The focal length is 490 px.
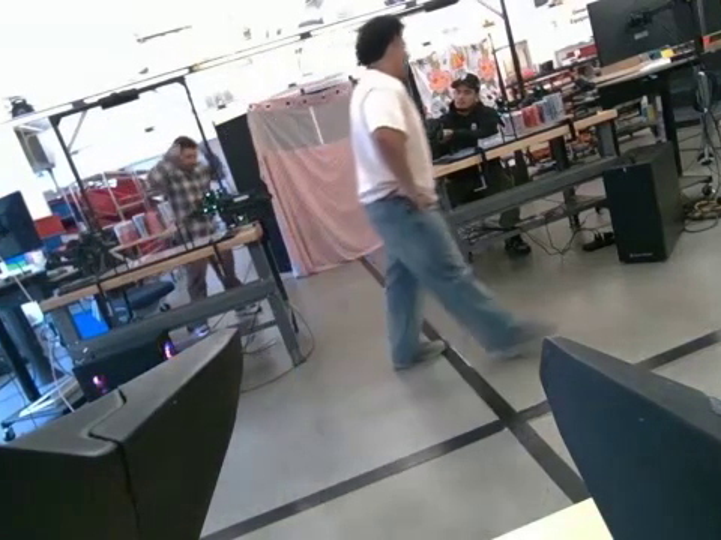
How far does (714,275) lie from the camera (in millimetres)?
2409

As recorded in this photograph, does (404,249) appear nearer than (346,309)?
Yes

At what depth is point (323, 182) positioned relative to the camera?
200.92 inches

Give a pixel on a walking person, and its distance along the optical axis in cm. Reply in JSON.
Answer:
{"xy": [410, 195], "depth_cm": 193.1}

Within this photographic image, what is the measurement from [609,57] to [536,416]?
278.9 cm

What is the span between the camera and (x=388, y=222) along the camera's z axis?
6.594 feet

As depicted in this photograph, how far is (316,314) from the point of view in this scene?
3.819 meters

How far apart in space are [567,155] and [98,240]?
10.205 ft

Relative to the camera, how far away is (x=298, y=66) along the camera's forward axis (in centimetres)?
486.4

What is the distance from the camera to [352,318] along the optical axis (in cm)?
345.0

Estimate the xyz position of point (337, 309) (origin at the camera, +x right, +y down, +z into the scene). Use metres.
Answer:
(-0.178, 0.304, 3.746)

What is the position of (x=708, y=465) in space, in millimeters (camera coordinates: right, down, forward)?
(46, 26, 65)

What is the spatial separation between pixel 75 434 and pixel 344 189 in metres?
5.167

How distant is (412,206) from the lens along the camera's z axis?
1963mm

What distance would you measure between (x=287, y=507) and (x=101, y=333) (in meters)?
1.657

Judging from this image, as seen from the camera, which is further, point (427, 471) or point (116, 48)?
point (116, 48)

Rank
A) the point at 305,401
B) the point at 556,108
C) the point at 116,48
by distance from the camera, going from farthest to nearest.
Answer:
1. the point at 116,48
2. the point at 556,108
3. the point at 305,401

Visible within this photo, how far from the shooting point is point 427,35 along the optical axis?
4.796 meters
